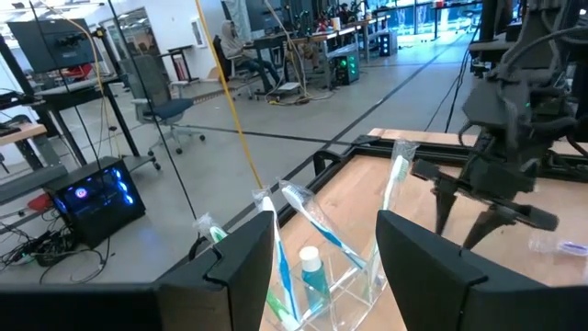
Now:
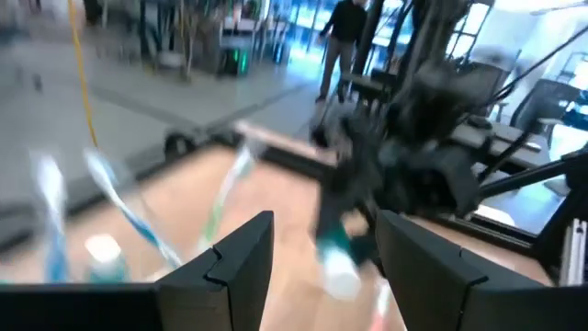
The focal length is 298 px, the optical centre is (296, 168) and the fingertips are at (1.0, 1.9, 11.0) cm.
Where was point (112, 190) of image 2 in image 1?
[301, 207]
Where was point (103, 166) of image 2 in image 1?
[290, 189]
